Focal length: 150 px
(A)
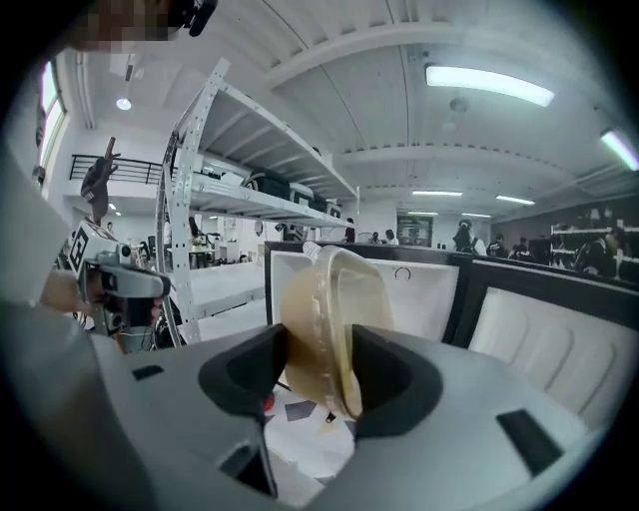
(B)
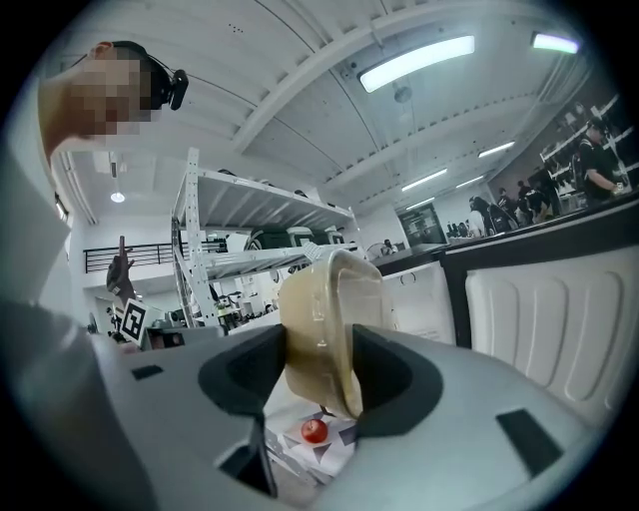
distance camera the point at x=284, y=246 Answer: About 1.09 m.
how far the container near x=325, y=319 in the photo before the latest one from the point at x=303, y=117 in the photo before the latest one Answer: About 2.27 m.
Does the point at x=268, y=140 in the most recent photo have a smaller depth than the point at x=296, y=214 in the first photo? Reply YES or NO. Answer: NO.
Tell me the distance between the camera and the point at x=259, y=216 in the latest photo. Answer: About 1.21 m.
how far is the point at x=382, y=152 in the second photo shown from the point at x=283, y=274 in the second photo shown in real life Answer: About 3.98 m.
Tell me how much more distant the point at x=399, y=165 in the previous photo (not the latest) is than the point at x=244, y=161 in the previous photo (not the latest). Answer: About 1.65 m.
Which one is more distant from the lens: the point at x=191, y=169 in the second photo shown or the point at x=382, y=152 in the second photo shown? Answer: The point at x=382, y=152 in the second photo shown.
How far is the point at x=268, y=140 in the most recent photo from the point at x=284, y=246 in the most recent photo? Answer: About 1.41 m.
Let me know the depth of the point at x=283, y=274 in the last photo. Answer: About 4.47 m.
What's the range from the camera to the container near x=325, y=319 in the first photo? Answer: About 0.08 m.
